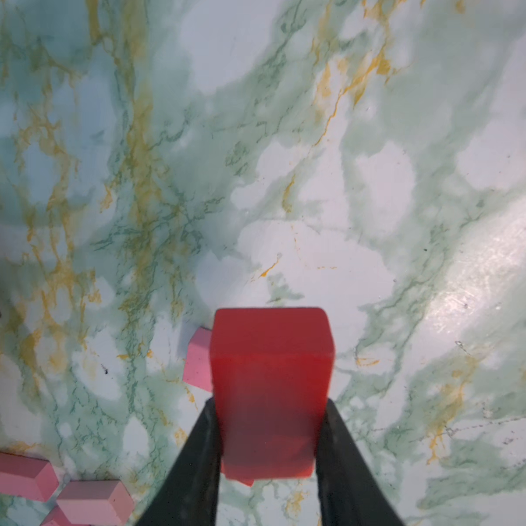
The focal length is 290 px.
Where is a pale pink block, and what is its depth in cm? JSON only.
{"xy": [97, 502], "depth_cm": 23.4}
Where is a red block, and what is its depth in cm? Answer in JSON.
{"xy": [272, 351], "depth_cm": 7.2}
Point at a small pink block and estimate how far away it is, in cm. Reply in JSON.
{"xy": [18, 475], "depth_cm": 25.0}
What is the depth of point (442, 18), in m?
0.110
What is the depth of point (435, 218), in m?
0.133
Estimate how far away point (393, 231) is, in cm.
13.9
